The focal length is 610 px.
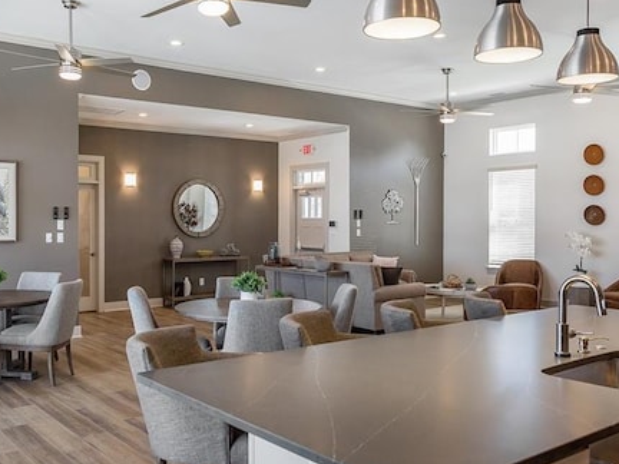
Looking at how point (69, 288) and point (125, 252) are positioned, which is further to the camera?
point (125, 252)

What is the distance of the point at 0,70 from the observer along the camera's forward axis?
6.34 metres

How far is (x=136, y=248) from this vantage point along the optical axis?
9582 mm

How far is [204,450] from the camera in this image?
2249mm

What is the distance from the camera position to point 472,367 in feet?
6.88

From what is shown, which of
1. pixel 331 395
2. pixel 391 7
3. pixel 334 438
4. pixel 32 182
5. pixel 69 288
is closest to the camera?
pixel 334 438

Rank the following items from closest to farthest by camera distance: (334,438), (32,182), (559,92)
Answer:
(334,438), (32,182), (559,92)

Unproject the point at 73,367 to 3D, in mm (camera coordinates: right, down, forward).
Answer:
(-2247, 1291, 5691)

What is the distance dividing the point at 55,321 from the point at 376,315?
12.2 ft

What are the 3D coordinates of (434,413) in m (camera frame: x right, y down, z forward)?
(0.32, 0.46, 1.58)

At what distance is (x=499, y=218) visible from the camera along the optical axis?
10138 millimetres

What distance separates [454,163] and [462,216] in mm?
938

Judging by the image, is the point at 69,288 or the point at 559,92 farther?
the point at 559,92

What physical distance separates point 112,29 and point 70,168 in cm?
166

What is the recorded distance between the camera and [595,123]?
890 centimetres

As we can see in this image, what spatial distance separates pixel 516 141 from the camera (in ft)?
32.5

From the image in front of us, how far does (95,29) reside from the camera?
6229mm

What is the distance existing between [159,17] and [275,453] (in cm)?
521

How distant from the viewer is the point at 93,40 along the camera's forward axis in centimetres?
662

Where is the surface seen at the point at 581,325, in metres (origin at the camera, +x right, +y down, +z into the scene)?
(1.30, 0.45, 2.99)

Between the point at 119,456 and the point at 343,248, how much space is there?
6522 millimetres

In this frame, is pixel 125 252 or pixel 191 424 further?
pixel 125 252

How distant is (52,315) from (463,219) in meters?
7.52
